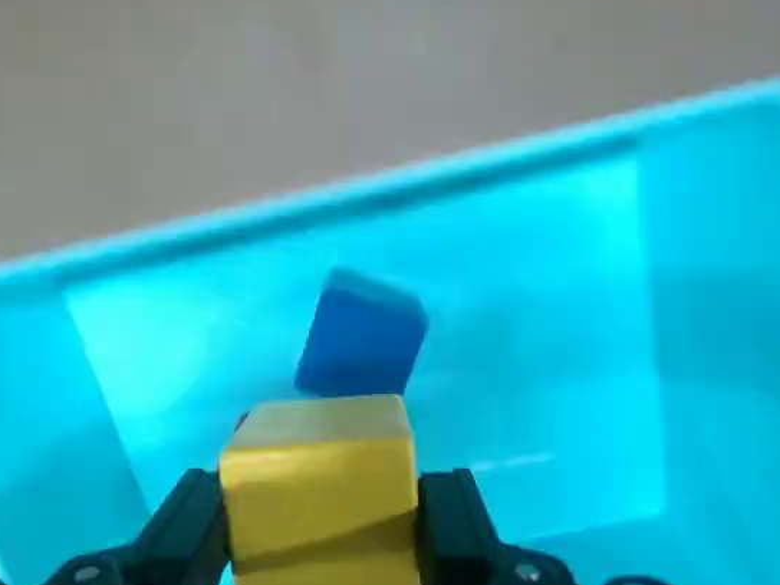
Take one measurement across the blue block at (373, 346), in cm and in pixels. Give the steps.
Actual size ≈ 4.8 cm
Endpoints: (311, 327), (415, 360)
Size in the image = √((415 - 311)² + (360 - 327)²) = 109 px
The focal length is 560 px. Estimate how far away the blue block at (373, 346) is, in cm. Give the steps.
Distance from the camera = focal length × actual size / size in the image = 560 × 4.8 / 109 = 24.7 cm
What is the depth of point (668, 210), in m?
0.255
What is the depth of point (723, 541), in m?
0.273
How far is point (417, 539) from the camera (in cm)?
12.6
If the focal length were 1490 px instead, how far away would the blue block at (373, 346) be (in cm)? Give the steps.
Distance from the camera = focal length × actual size / size in the image = 1490 × 4.8 / 109 = 65.6 cm
